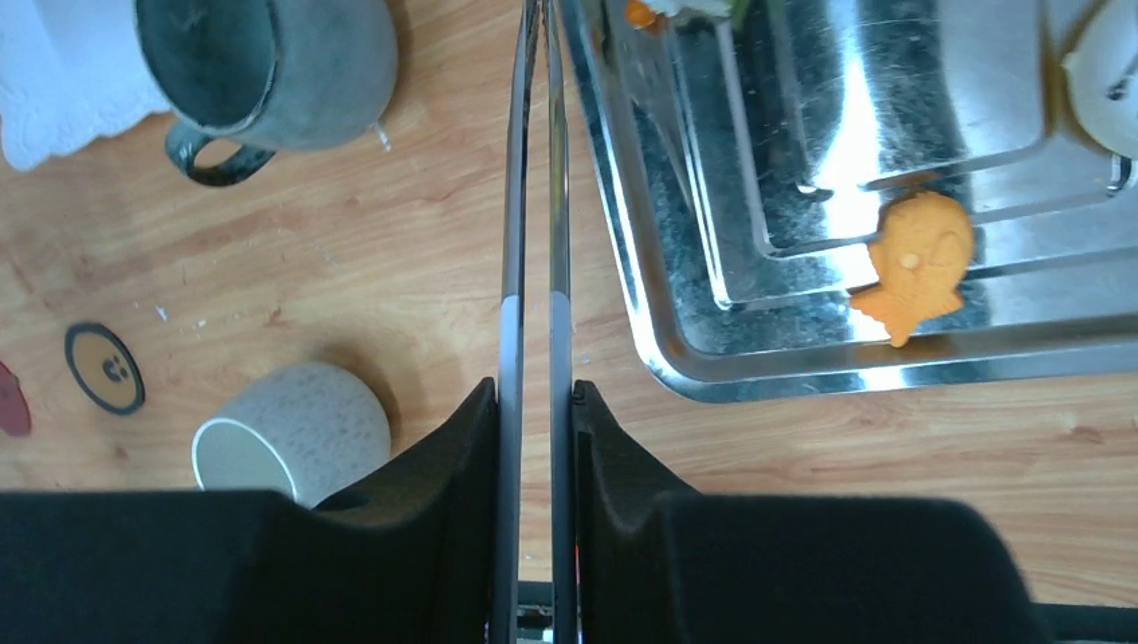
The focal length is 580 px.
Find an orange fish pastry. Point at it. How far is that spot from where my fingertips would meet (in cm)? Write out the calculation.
Where the fingertips would meet: pixel (540, 394), depth: about 14.9 cm
Orange fish pastry: pixel (922, 248), depth: about 22.3 cm
Ahead = object depth - fingertip depth = 22.3 - 14.9 = 7.4 cm
Right of the fingertips: about 14.6 cm
Down from the fingertips: about -4.7 cm
Total distance = sqrt(ahead^2 + right^2 + down^2) = sqrt(7.4^2 + 14.6^2 + (-4.7)^2) = 17.0 cm
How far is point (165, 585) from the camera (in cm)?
3.1
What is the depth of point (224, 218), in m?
0.381
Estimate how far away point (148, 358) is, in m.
0.457
